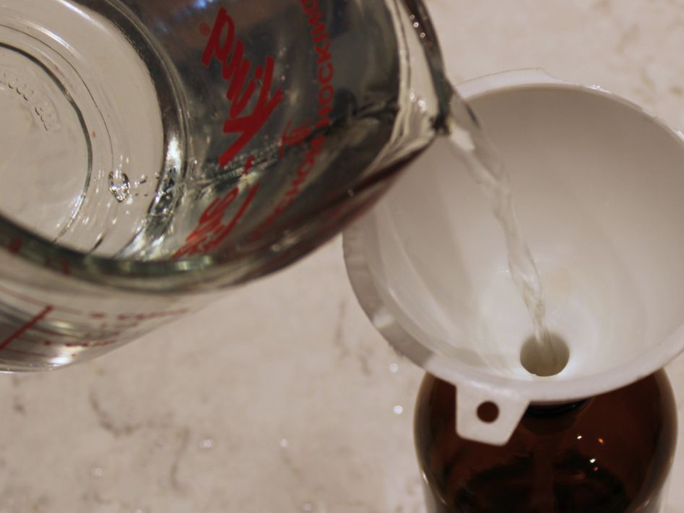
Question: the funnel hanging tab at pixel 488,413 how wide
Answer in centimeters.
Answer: 1.6 cm

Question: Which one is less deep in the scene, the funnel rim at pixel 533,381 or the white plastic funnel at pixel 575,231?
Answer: the funnel rim

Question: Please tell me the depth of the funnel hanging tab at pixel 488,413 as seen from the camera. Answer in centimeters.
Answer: 42.9 cm

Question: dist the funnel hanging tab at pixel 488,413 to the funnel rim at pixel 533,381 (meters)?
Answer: 0.014 m

